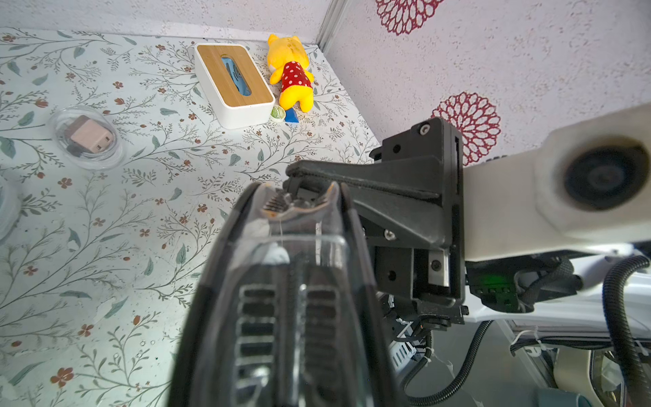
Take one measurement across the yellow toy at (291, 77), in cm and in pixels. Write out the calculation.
Actual size ≈ 18.1 cm
Opposite edges: (287, 37), (294, 103)
Apparent size = √((294 − 287)² + (103 − 37)²) = 66 px
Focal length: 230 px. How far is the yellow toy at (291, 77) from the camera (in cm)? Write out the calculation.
Depth = focal length × actual size / apparent size = 230 × 18.1 / 66 = 63.1 cm
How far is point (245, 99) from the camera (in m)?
0.49
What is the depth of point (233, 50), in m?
0.54
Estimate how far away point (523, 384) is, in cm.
53.5
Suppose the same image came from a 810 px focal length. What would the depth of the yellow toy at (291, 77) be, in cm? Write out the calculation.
Depth = focal length × actual size / apparent size = 810 × 18.1 / 66 = 222.1 cm
